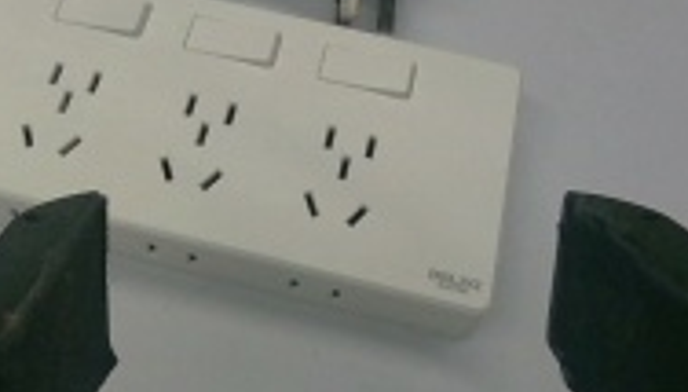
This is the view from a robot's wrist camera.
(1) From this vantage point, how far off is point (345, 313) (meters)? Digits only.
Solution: 0.245
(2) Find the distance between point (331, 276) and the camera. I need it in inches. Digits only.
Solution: 8.9
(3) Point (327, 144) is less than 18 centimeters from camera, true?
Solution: No.
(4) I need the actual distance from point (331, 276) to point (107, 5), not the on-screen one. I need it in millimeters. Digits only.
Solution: 115
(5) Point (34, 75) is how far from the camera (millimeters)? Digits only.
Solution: 240
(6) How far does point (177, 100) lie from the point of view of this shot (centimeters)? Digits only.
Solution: 24.2
